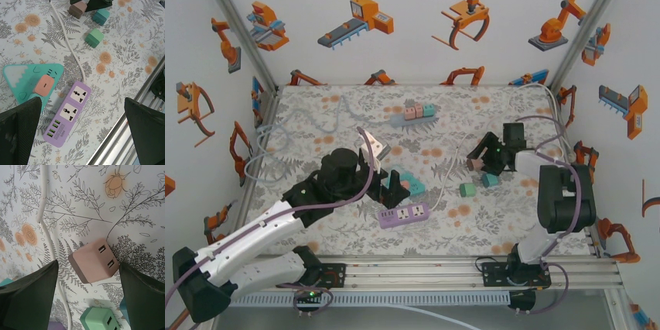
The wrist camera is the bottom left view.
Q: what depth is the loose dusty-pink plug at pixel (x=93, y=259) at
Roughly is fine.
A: I'd estimate 14 cm.
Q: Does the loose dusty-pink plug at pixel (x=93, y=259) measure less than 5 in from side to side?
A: yes
